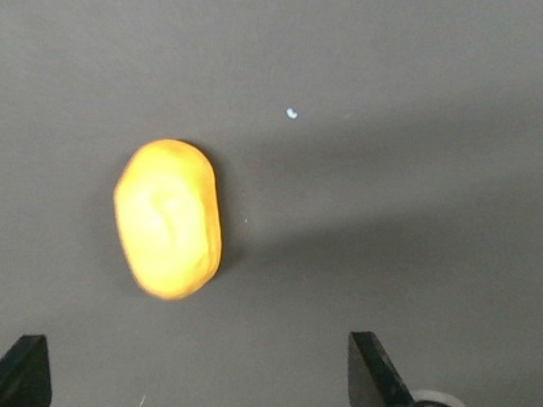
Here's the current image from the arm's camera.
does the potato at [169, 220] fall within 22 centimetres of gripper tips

yes

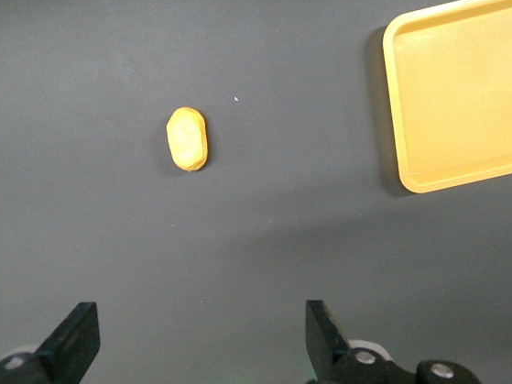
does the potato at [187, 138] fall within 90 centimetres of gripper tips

yes

